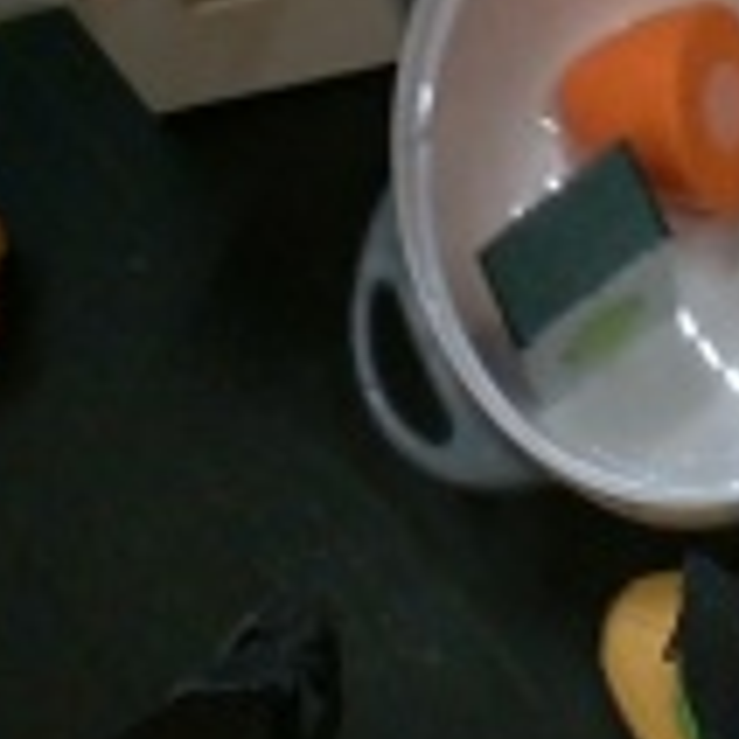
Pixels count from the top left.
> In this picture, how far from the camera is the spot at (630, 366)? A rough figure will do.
0.26 m.
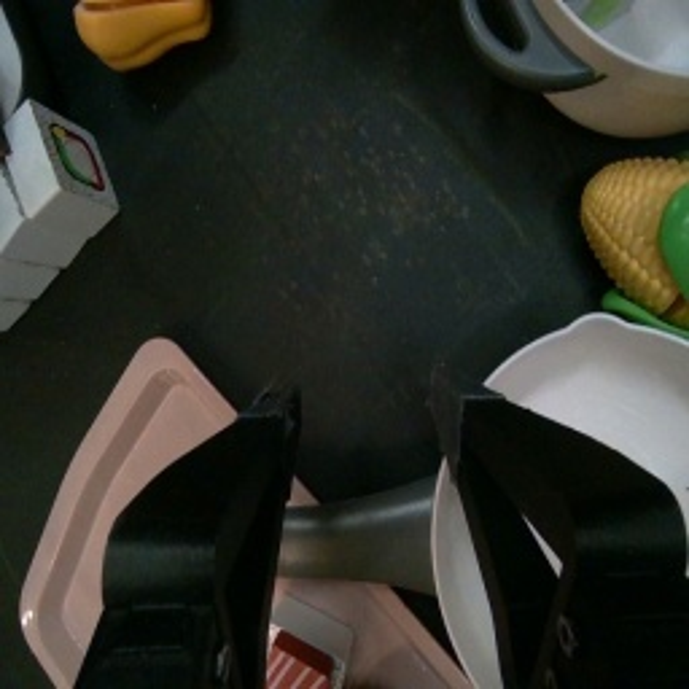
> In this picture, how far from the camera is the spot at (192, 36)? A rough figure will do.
0.20 m.
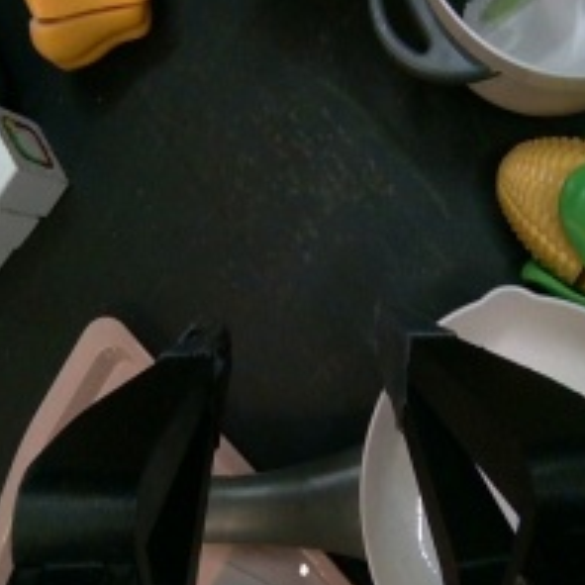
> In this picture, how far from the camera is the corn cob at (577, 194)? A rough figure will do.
0.15 m.
